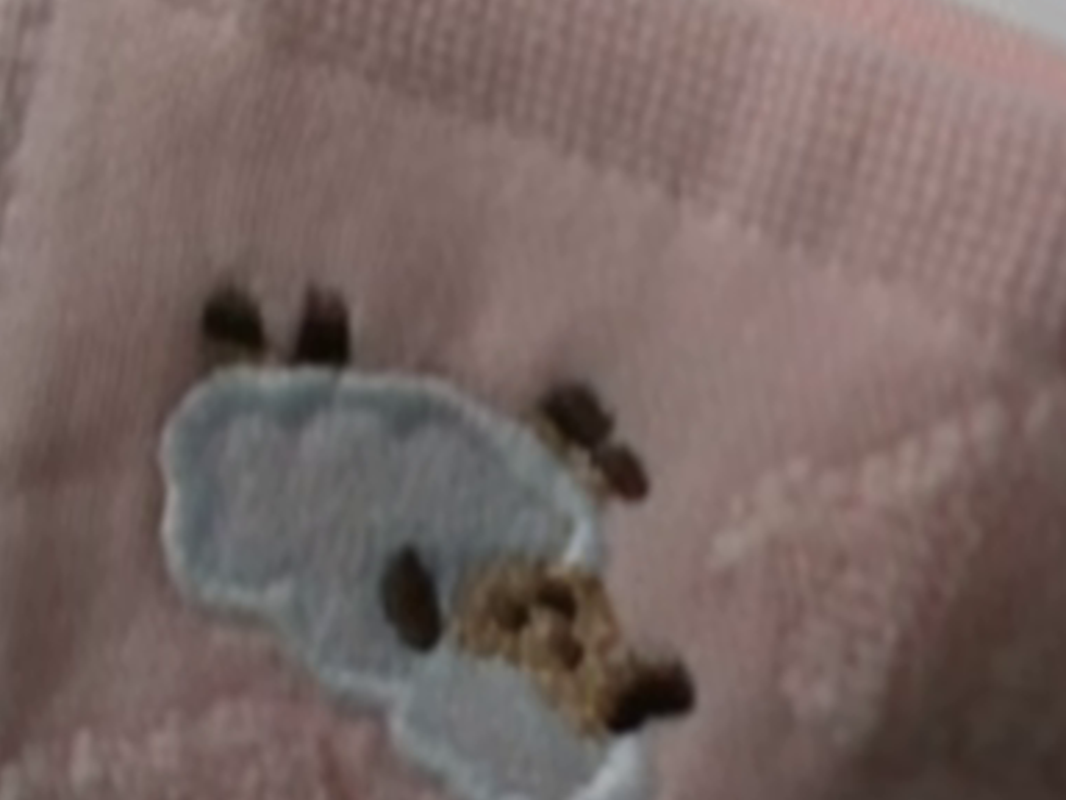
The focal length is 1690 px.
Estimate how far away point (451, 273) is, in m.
0.119
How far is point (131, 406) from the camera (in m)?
0.122
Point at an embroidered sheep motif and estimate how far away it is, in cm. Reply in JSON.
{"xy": [431, 598], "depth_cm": 12.4}
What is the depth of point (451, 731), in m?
0.125
